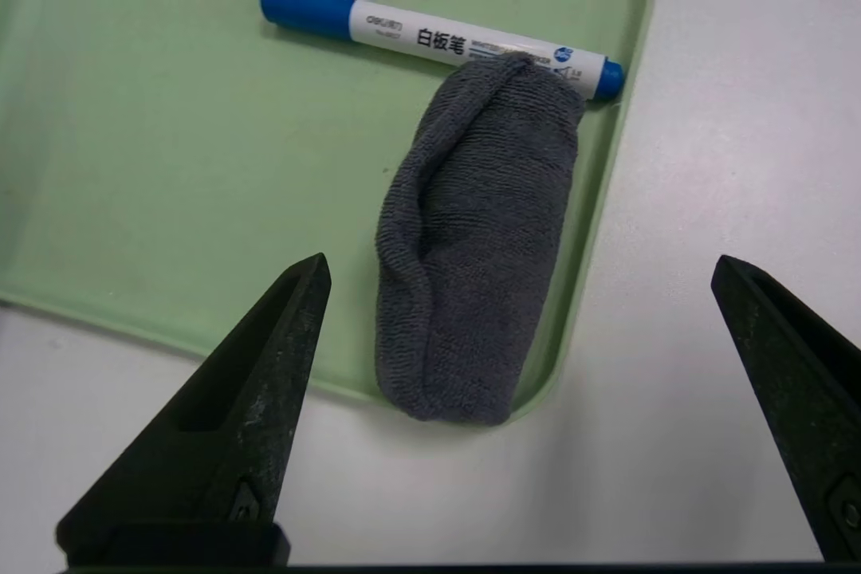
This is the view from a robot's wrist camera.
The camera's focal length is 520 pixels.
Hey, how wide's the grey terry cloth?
approx. 57 millimetres
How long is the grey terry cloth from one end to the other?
approx. 116 millimetres
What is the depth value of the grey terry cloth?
approx. 160 millimetres
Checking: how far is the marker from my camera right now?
approx. 197 millimetres
